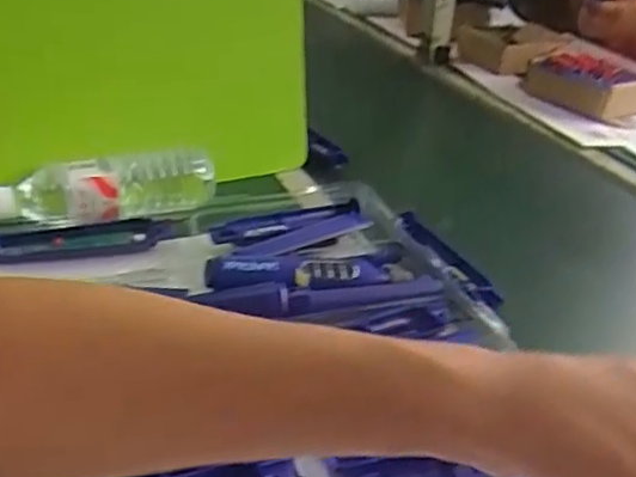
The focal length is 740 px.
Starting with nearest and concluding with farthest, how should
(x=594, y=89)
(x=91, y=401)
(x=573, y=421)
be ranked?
(x=573, y=421), (x=91, y=401), (x=594, y=89)

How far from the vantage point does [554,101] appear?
1.403 meters

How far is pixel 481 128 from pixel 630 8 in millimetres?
495

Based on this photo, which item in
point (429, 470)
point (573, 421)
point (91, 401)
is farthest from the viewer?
point (429, 470)

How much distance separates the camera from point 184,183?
0.921 m

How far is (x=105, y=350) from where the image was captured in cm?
31.2

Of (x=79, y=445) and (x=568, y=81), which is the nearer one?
(x=79, y=445)

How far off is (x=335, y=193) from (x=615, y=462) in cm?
65.4

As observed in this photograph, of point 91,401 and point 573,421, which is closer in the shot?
point 573,421

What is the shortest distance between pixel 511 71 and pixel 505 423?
1.338 meters

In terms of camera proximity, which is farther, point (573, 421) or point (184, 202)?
point (184, 202)

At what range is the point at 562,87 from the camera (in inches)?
54.65

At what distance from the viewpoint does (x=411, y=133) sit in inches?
55.13

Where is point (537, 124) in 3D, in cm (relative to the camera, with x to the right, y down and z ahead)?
(38.1, -19.7, 130.4)

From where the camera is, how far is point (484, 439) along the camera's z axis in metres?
0.290

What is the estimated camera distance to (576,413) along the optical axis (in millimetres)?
281

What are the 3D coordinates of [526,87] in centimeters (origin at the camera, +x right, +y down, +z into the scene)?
(40.4, -29.1, 145.6)

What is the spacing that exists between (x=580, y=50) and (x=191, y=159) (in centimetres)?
87.7

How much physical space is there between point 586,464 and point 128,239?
2.051 ft

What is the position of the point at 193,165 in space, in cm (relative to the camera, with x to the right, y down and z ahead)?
(-15.3, -8.9, 91.0)

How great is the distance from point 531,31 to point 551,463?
153.3 centimetres

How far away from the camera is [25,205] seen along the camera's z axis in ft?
2.752

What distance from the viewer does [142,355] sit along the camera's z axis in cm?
31.4
